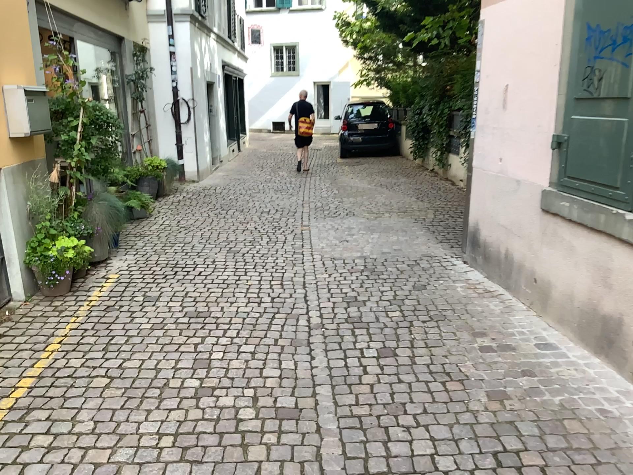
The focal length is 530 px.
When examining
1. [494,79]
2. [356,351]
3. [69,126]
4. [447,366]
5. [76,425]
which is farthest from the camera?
[69,126]

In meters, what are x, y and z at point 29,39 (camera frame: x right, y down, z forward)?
(-2.19, -1.54, 4.09)

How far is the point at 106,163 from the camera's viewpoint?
15.4 feet

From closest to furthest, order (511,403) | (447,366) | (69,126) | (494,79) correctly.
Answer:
(511,403) → (447,366) → (494,79) → (69,126)

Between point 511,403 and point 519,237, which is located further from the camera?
point 519,237

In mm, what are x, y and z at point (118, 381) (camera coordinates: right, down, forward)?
(-1039, 772, 2840)

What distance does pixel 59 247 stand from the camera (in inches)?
156

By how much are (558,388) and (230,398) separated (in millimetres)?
1701

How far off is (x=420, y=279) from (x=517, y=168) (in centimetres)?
121

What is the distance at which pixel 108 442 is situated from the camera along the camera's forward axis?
2.32 meters

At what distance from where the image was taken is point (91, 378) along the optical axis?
2859 mm

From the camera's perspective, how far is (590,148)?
2994 millimetres

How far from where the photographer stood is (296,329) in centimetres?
353

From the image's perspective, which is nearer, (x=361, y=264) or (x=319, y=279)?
(x=319, y=279)

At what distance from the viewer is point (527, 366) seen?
2.96 metres

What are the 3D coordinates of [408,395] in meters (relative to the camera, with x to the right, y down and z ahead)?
(0.50, 0.82, 2.71)

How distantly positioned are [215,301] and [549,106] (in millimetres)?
2697

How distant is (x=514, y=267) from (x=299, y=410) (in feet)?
7.19

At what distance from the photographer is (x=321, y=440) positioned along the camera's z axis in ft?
7.75

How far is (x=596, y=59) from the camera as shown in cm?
289

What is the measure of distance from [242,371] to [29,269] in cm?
210

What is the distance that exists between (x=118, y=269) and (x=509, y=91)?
3.58 metres

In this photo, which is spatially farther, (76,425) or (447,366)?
(447,366)
